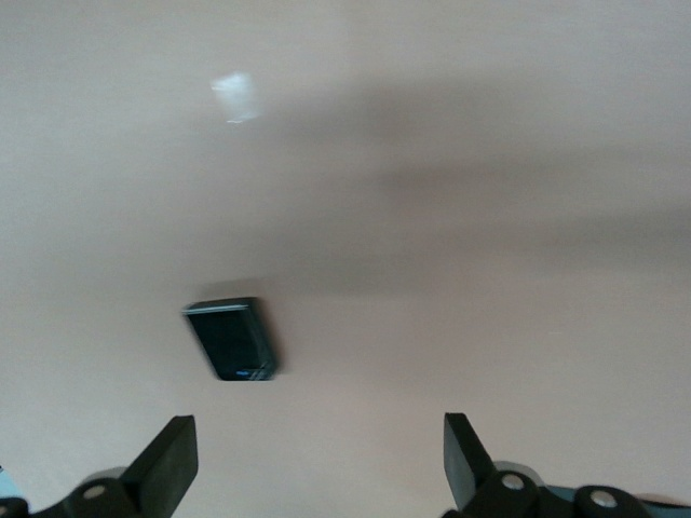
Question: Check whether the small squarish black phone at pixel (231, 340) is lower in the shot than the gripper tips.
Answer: no

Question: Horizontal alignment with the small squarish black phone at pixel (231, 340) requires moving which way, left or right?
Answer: left

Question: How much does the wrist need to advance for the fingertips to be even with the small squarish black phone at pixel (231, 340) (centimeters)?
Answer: about 22.2cm

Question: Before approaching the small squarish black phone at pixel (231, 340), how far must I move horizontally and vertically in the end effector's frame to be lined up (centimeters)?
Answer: left 9.9cm, down 2.9cm

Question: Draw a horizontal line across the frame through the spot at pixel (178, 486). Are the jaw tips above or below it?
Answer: above

